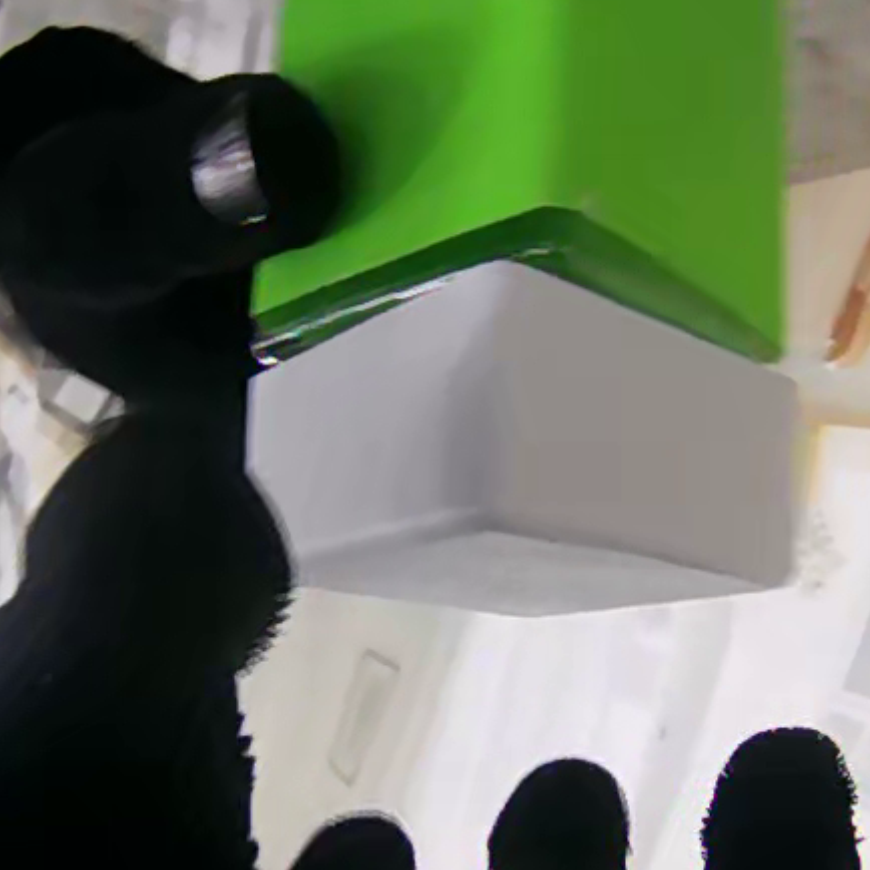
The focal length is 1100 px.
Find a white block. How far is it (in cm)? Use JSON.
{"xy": [526, 452], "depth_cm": 11.9}
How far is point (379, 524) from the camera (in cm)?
12.8
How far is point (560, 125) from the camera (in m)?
0.120
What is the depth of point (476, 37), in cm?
12.7
